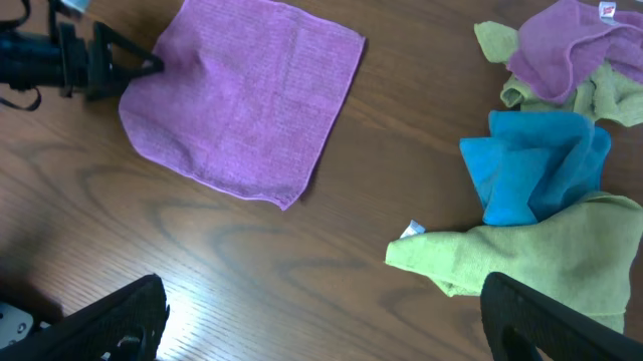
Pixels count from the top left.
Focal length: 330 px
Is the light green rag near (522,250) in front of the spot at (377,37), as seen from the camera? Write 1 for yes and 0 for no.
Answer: 1
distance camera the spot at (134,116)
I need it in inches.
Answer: around 18.2 in
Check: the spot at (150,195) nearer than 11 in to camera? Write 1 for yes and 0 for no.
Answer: 0
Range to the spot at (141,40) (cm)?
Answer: around 49.6 cm
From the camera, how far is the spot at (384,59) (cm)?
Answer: around 48.4 cm
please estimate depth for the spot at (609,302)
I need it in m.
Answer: around 0.363 m
